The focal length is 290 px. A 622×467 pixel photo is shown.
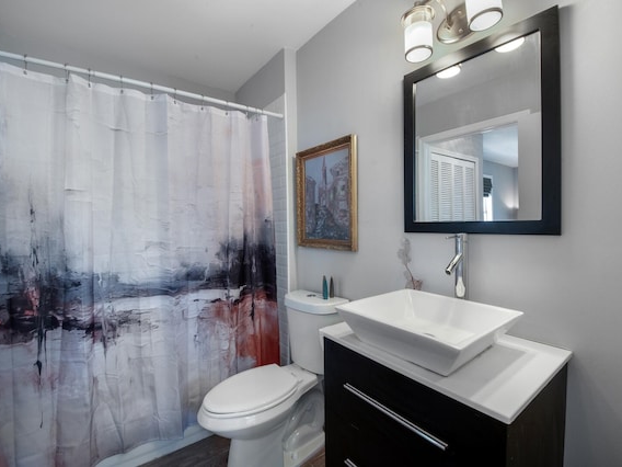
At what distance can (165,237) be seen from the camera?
1.56 meters

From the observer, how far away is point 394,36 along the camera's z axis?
135 cm

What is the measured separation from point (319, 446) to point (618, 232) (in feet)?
5.38

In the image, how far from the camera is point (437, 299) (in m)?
1.10

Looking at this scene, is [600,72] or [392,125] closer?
[600,72]

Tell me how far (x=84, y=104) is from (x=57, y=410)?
1.43 meters

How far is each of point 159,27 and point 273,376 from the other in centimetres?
209

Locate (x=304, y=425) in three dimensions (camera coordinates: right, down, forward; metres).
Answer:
(-0.03, 1.07, 1.63)

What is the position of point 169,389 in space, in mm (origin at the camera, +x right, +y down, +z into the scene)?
(-771, 847, 1576)

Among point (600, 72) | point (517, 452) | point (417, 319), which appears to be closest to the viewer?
point (517, 452)

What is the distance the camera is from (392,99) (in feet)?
4.51

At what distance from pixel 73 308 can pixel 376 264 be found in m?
1.45

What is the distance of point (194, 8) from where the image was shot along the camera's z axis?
1.55 meters

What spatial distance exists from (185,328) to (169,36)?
1.76 meters

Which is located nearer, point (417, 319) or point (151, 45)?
point (417, 319)

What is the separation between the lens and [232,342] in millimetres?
1782

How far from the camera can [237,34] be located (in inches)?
70.2

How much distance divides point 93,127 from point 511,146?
5.84ft

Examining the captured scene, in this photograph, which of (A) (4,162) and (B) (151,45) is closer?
(A) (4,162)

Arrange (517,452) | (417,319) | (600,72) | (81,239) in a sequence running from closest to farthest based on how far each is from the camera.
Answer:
1. (517,452)
2. (600,72)
3. (417,319)
4. (81,239)

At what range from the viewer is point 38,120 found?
1272mm

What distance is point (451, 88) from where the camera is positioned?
1.16 metres

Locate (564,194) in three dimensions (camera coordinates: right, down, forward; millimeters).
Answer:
(775, -119, 903)
